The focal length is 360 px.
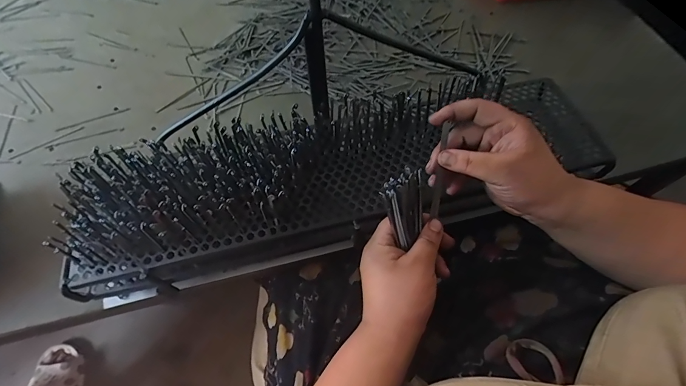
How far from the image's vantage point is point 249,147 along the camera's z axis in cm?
37.9

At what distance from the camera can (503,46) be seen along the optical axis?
0.695 meters

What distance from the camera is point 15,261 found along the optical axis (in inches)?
17.63

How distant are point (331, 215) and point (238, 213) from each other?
0.100m

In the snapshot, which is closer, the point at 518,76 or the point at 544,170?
the point at 544,170

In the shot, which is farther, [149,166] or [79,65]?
[79,65]

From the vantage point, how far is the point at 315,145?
42.2cm

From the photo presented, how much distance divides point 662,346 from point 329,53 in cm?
55.7

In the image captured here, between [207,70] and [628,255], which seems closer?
[628,255]

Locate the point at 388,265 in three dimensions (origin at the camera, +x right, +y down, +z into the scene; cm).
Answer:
(4.0, 6.3, 30.8)

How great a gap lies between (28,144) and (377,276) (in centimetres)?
56.1

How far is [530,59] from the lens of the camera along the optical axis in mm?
773

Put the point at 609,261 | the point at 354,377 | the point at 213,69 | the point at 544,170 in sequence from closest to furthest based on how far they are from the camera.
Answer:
1. the point at 354,377
2. the point at 544,170
3. the point at 609,261
4. the point at 213,69

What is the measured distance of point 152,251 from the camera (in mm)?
371

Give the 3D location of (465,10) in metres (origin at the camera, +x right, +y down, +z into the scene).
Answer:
(0.233, -0.346, 0.675)

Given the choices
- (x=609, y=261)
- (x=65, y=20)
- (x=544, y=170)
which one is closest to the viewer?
(x=544, y=170)

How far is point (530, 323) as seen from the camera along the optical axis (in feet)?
1.059

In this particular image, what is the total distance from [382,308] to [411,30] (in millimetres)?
526

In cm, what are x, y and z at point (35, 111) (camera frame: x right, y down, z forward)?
(-48.0, -12.8, 55.7)

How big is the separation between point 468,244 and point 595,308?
203 millimetres

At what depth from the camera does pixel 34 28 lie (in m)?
0.654

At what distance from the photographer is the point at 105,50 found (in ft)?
2.074

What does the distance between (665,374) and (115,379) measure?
3.367ft
